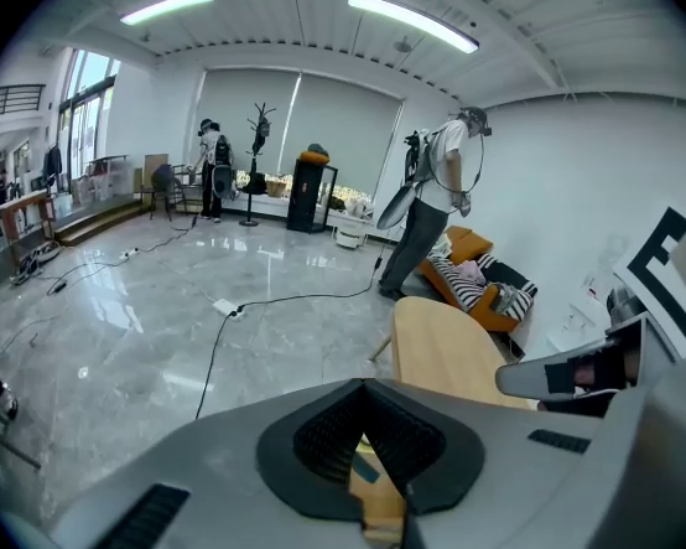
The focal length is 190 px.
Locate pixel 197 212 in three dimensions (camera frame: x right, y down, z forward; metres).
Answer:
(-2.347, -1.020, 2.596)

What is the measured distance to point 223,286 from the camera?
129.6 cm

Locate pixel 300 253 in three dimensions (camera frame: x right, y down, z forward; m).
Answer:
(-0.489, -0.243, 2.131)

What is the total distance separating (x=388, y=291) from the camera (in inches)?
66.96

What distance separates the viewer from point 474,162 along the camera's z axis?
2.118 meters

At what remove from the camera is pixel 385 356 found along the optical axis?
106.2cm

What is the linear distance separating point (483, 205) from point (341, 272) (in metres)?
2.000

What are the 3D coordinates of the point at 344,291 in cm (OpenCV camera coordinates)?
(1.6, 15.1, 161.9)

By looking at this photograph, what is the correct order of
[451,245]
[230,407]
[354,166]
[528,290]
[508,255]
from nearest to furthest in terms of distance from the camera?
[230,407] → [528,290] → [508,255] → [451,245] → [354,166]

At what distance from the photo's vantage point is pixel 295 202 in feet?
8.854

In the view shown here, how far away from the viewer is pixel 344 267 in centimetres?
206.4

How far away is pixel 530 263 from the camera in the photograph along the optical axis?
1.284m

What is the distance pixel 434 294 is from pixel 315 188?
2185 millimetres

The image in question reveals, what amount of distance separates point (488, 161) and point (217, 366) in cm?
336.9

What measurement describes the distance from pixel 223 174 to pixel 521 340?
13.028 feet

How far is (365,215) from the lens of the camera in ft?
10.236

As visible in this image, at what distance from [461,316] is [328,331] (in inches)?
30.64

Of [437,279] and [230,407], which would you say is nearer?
[230,407]

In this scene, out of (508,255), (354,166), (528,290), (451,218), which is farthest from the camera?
(354,166)

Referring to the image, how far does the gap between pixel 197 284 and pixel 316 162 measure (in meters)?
2.088

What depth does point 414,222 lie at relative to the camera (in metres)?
1.461

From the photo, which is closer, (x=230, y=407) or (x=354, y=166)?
(x=230, y=407)

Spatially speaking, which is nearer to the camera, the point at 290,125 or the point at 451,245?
the point at 451,245
